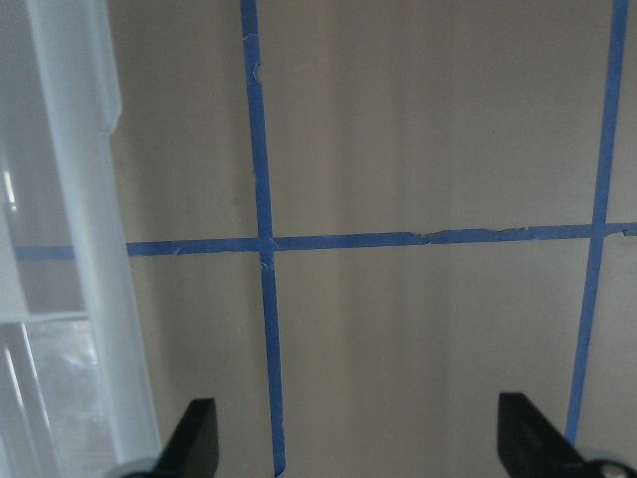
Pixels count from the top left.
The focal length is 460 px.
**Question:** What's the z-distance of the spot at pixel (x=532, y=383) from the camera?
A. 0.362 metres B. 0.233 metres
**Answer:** A.

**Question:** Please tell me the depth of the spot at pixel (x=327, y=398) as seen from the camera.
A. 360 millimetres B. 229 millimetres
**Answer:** A.

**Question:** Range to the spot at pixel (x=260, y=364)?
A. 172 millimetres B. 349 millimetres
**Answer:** B.

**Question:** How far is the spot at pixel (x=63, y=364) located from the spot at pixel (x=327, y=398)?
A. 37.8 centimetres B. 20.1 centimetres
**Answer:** B.

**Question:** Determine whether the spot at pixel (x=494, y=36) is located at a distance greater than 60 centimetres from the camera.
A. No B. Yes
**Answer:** A.

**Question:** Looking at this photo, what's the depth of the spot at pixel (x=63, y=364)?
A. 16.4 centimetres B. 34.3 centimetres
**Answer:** B.

